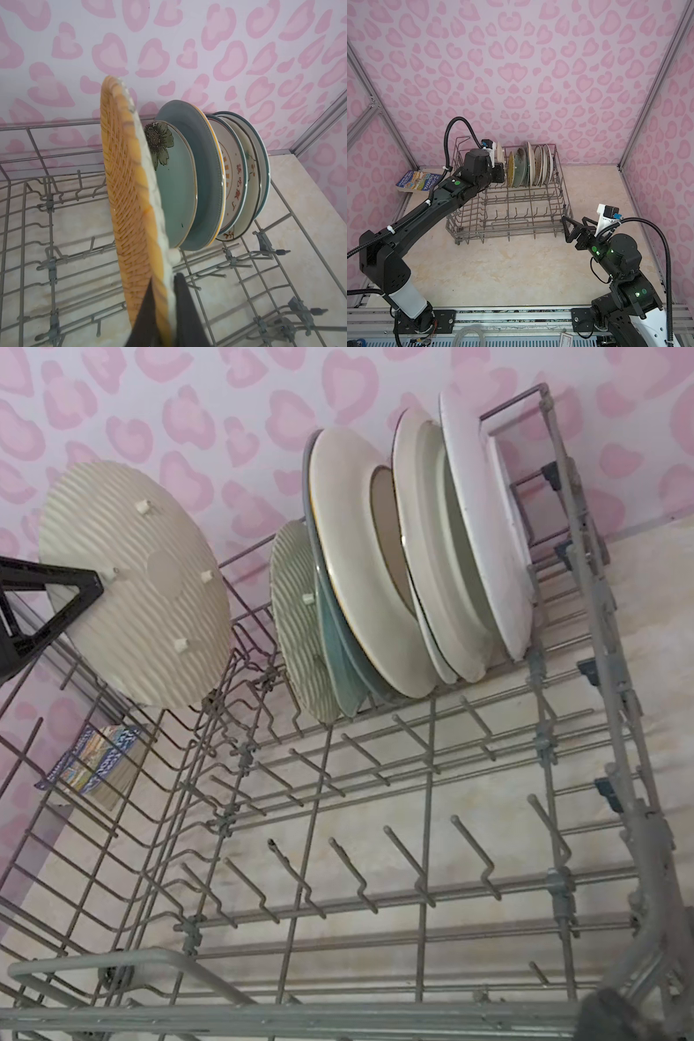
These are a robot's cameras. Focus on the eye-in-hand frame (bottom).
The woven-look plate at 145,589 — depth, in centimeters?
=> 39.4 centimeters
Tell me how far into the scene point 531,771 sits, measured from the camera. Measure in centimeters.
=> 46.6 centimeters
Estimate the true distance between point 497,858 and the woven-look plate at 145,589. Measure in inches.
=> 12.0 inches
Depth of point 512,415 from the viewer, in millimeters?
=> 569 millimeters
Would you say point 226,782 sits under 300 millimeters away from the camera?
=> no
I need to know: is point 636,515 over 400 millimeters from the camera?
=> yes
